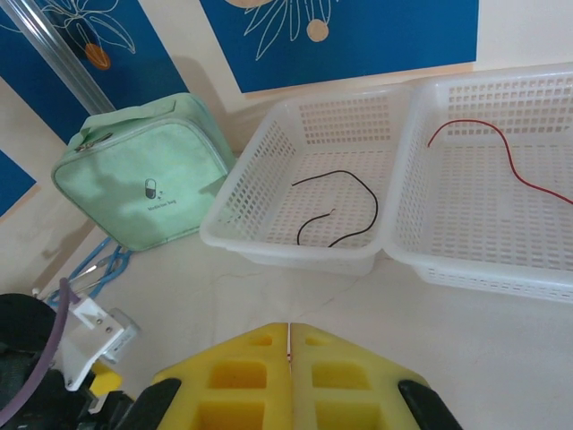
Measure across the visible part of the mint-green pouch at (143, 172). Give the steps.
Physical size ≈ 27.6 cm
Edge pixels: (98, 224), (203, 104)
Size in the image = √((203 - 98)² + (224 - 104)²) = 159 px
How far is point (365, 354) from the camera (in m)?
0.07
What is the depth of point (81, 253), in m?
0.74
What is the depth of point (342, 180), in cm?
61.2
